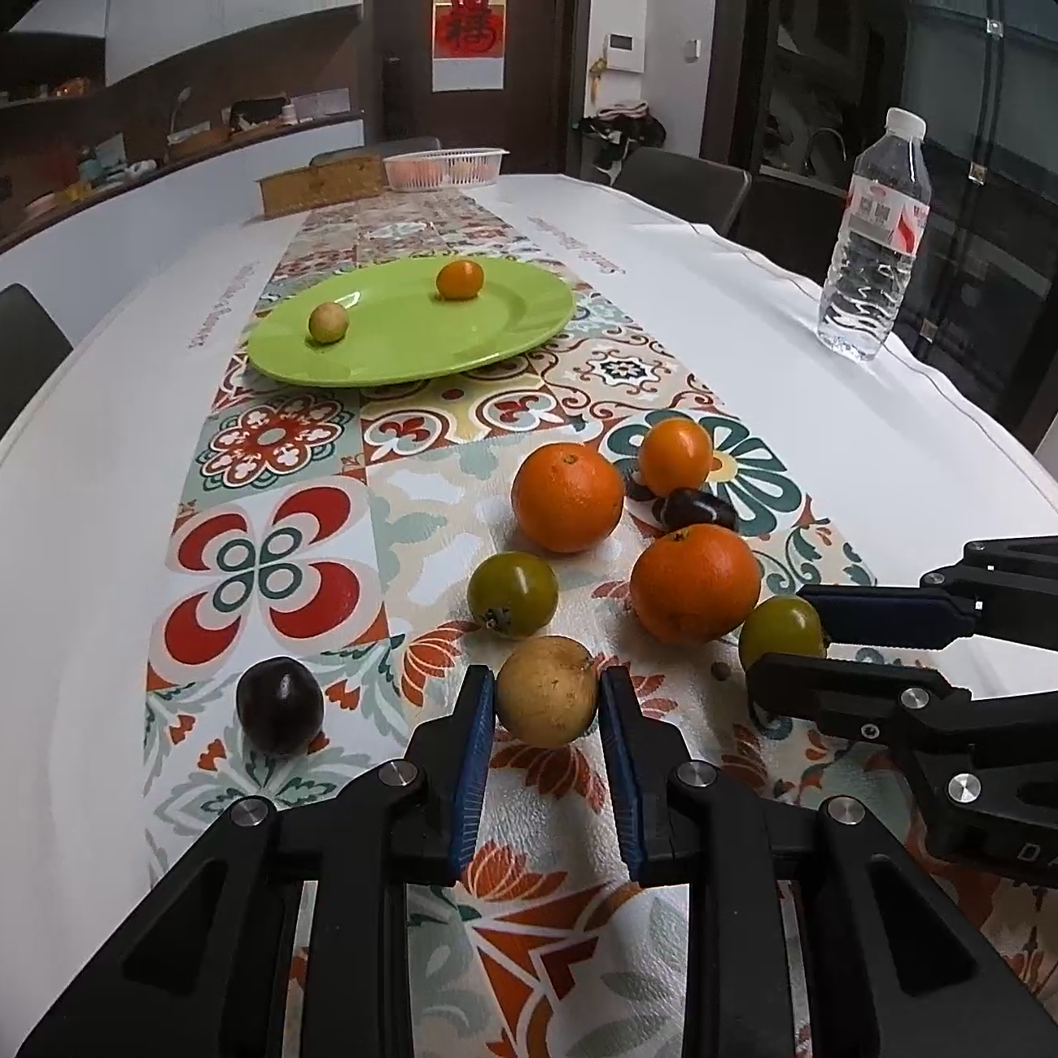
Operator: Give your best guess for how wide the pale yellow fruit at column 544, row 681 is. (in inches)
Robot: 0.9 in.
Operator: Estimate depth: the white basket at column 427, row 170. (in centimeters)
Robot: 75.0 cm.
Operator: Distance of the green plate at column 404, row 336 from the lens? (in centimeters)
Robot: 28.5 cm.
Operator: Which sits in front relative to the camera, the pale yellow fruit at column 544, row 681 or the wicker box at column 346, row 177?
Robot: The pale yellow fruit.
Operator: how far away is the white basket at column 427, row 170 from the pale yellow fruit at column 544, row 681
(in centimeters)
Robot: 103.3 cm.
